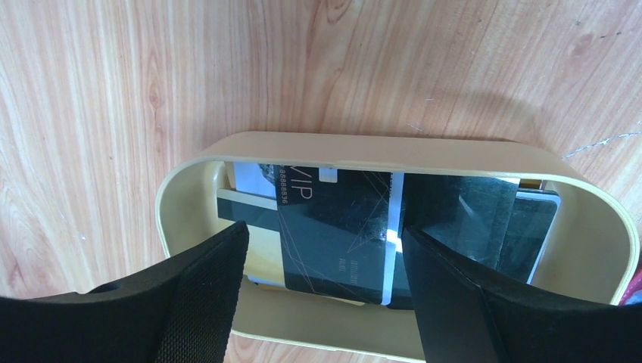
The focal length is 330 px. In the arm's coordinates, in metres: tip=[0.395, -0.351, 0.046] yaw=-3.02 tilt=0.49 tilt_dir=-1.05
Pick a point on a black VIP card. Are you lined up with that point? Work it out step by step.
Black VIP card: at (333, 212)
Where the gripper would land: (328, 217)
Gap right in the image ≈ 0.001 m
Gap up in the image ≈ 0.003 m
Image right, in the arm's axes = (cos(yaw), sin(yaw)) = (cos(-3.02), sin(-3.02)) = (-0.993, -0.121)
Image up, in the arm's axes = (-sin(yaw), cos(yaw)) = (0.121, -0.993)
Move = gap right · image right + gap up · image up = 0.001 · (-0.993, -0.121) + 0.003 · (0.121, -0.993) = (-0.001, -0.003) m
New position = tip + move = (0.395, -0.351) + (-0.001, -0.003) = (0.394, -0.354) m
Length of the move = √((-0.001)² + (-0.003)²) = 0.003 m
Lined up (within 0.02 m)? 0.003 < 0.02, so yes
